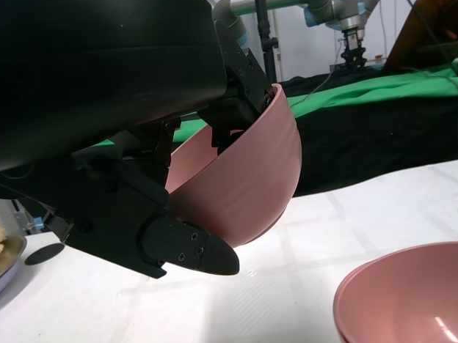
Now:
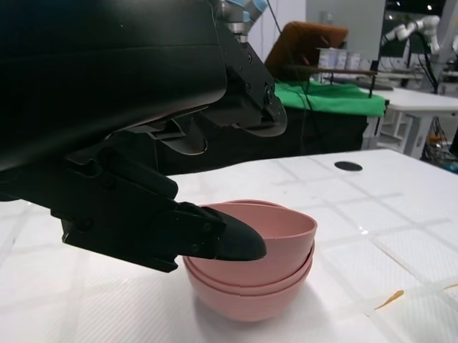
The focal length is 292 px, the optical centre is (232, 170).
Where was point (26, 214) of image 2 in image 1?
hidden
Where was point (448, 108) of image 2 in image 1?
out of view
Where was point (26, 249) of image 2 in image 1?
[157, 287]
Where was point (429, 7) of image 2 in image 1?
out of view
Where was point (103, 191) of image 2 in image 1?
on the gripper
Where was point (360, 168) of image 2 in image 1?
out of view
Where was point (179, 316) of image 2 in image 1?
out of view
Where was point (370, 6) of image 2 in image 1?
out of view
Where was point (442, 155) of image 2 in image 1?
out of view
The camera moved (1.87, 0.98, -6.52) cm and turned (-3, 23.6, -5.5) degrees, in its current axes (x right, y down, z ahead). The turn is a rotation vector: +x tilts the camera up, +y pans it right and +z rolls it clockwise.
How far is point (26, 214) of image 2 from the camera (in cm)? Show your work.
Match in image 1: hidden, so can't triangulate
Estimated depth ≈ 40.1 cm
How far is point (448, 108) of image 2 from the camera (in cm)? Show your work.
Match in image 1: out of view, so can't triangulate
Estimated depth ≈ 123.7 cm
